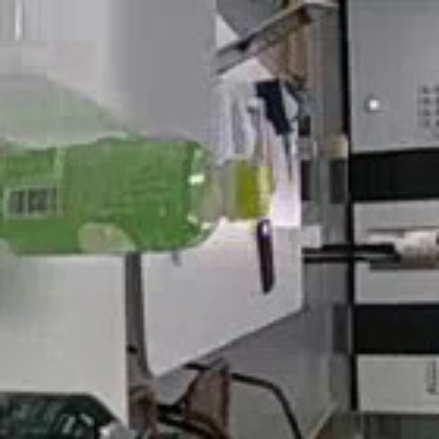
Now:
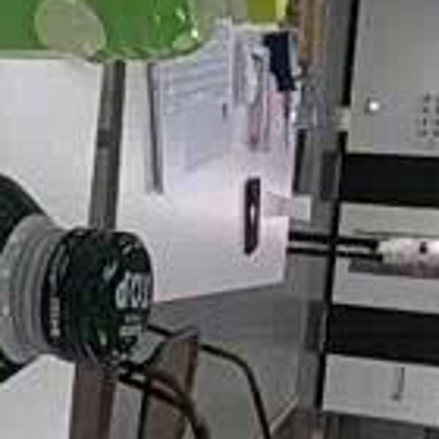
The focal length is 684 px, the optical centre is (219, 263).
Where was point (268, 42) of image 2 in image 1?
[261, 92]
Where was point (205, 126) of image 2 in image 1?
hidden
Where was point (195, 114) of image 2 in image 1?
hidden
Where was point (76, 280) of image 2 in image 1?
out of view
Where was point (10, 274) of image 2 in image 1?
out of view
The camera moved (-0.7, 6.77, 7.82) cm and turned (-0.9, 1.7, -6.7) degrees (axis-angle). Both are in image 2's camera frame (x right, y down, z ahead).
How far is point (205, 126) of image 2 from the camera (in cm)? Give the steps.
Same point in image 1: hidden, so can't triangulate
Depth ≈ 104.9 cm
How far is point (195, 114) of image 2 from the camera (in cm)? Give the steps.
Same point in image 1: hidden, so can't triangulate
Depth ≈ 99.5 cm
